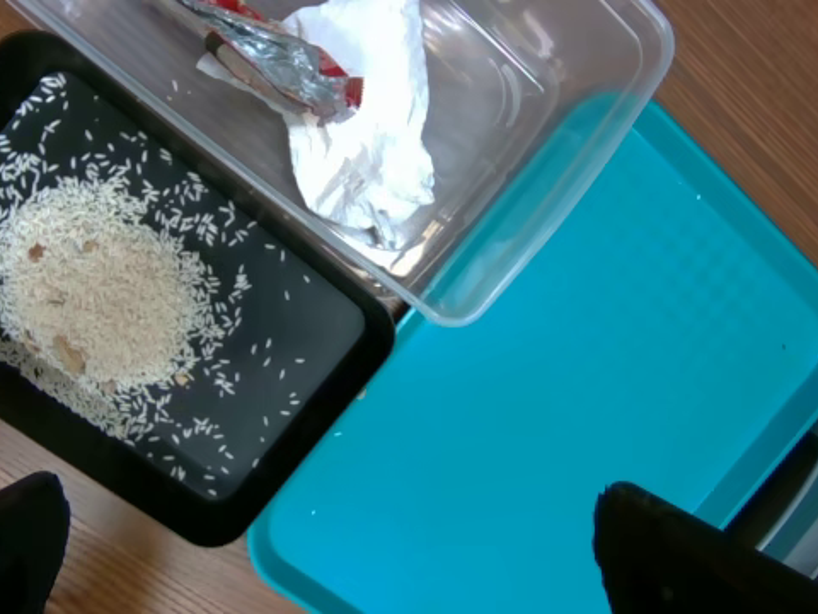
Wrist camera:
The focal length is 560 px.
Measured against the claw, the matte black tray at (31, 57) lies left.
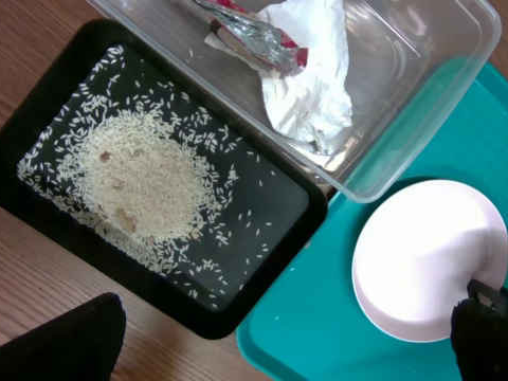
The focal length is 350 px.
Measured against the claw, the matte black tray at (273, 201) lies left.
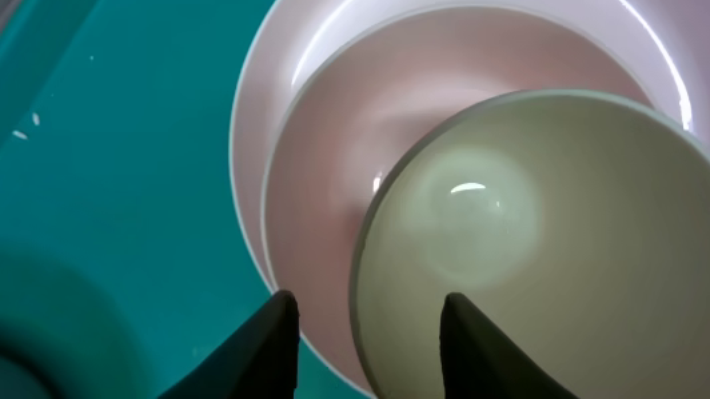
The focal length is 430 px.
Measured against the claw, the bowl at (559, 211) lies right.
